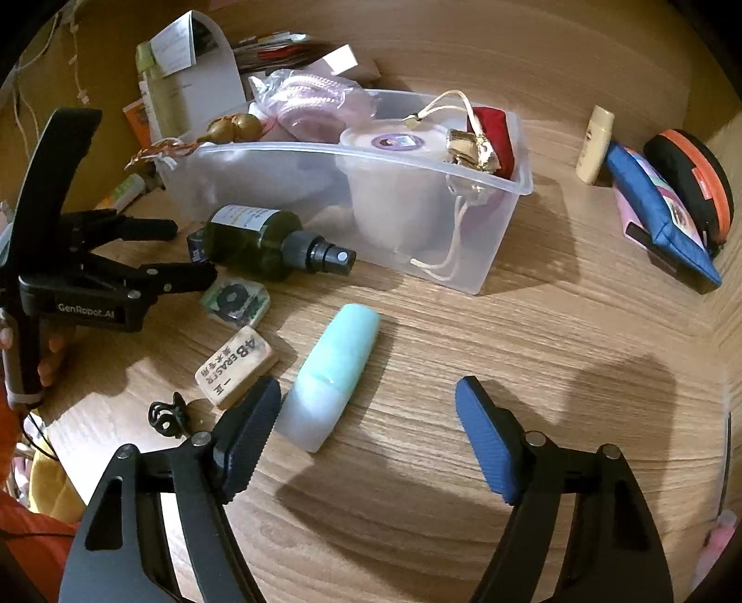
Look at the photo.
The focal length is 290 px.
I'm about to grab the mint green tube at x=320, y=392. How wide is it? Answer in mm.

approx. 24 mm

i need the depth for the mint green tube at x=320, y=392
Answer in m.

approx. 0.111 m

